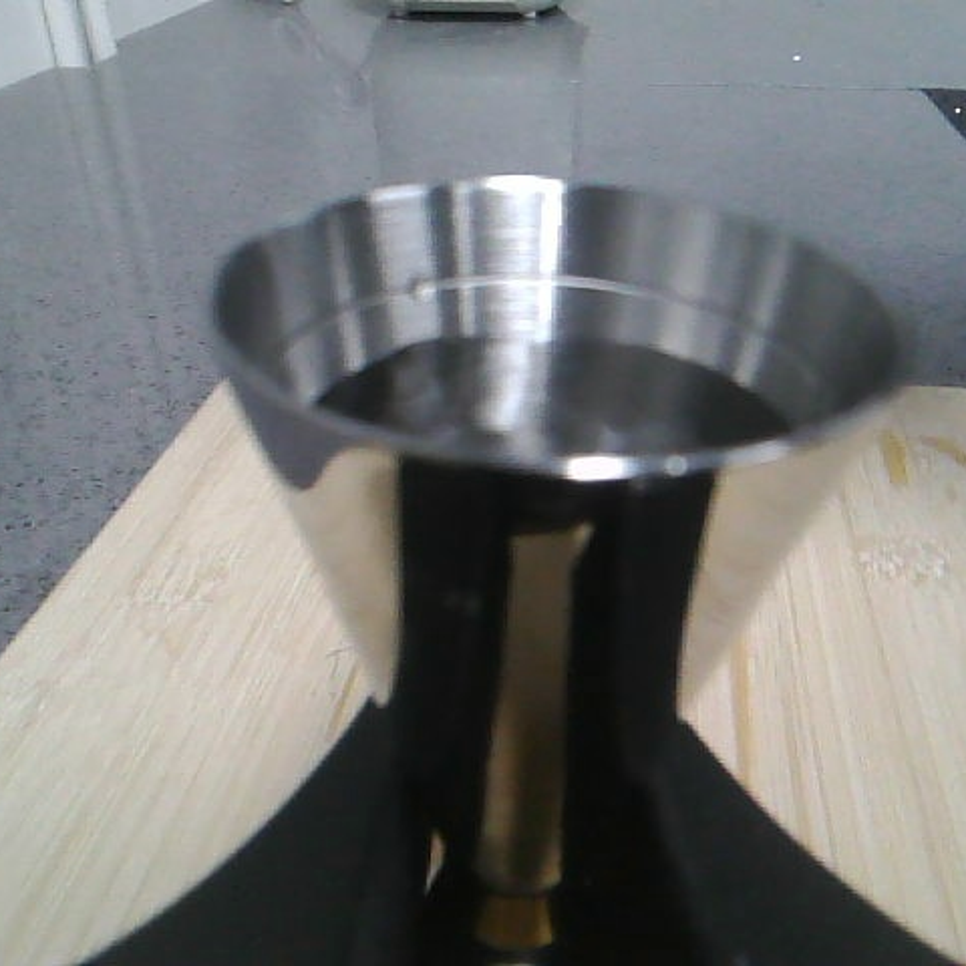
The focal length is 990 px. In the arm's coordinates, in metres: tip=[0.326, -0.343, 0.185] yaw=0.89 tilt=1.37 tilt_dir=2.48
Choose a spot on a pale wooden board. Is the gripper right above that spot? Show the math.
Pale wooden board: pixel (936, 699)
Going straight down, the gripper lands at: (516, 724)
Gap right in the image: about 0.078 m
Gap up in the image: about 0.054 m
Image right, in the arm's axes = (cos(yaw), sin(yaw)) = (cos(0.89), sin(0.89)) = (0.629, 0.777)
Image up, in the arm's axes = (-sin(yaw), cos(yaw)) = (-0.777, 0.629)
Move = gap right * image right + gap up * image up = 0.078 * (0.629, 0.777) + 0.054 * (-0.777, 0.629) = (0.007, 0.095) m
Target = tip + move = (0.326, -0.343) + (0.007, 0.095) = (0.333, -0.248) m
Distance to move = sqrt(0.007^2 + 0.095^2) = 0.095 m
Lined up (within 0.02 m)? 0.095 >= 0.02, so no
